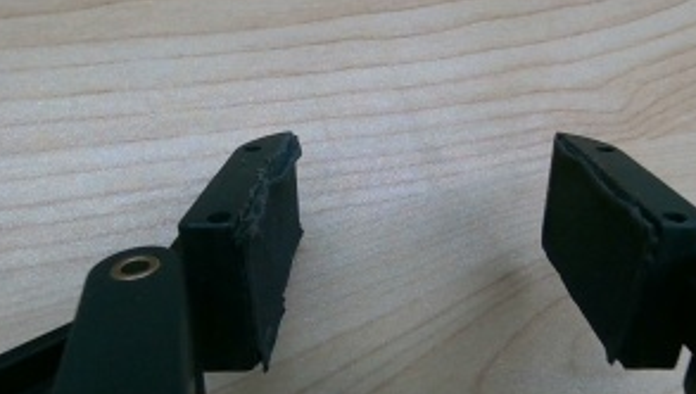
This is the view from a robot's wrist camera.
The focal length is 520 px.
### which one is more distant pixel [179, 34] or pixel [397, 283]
pixel [179, 34]

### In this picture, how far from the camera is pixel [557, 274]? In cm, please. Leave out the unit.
11.1

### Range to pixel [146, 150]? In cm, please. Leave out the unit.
11.5

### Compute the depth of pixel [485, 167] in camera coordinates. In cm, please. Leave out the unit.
12.2

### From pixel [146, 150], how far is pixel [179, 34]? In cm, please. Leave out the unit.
3.4

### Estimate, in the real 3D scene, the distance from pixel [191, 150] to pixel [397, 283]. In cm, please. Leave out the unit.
5.3

